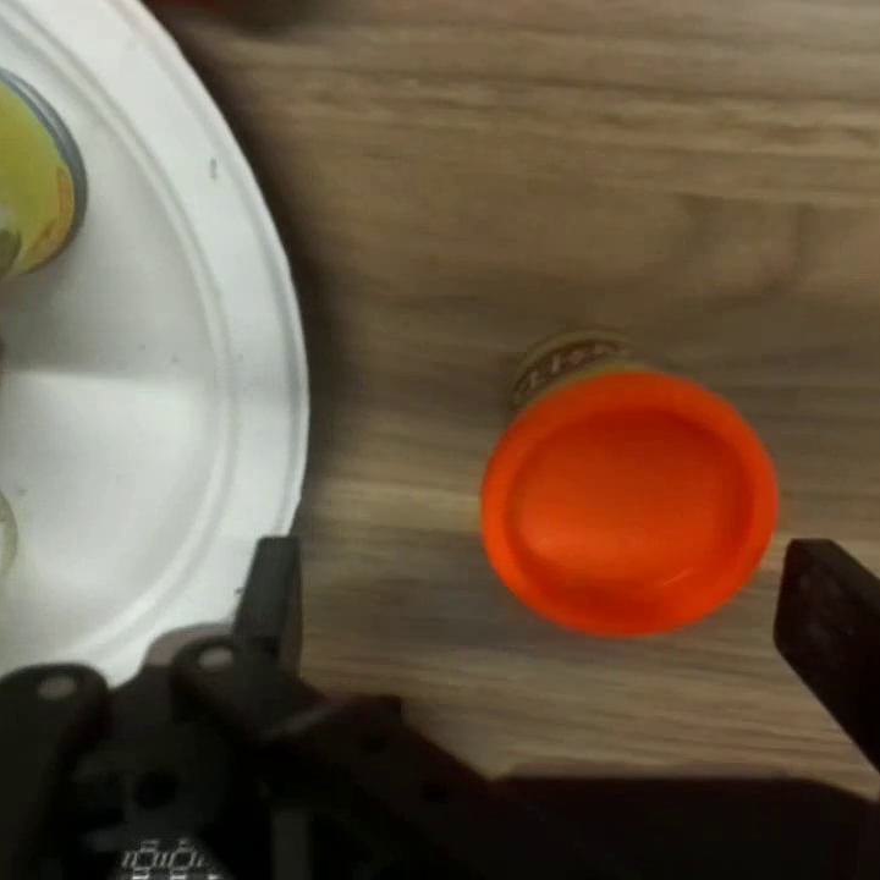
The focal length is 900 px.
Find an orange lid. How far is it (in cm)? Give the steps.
Location: (628, 499)
Endpoints: (482, 503), (776, 503)
Size in pixels = 776 - 482 = 294 px
Physical size ≈ 5.2 cm
Depth = focal length × physical size / size in pixels = 900 × 5.2 / 294 = 15.9 cm
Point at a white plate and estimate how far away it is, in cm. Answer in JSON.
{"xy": [133, 435], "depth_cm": 21.9}
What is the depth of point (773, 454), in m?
0.209
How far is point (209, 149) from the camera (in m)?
0.169
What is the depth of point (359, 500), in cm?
22.4
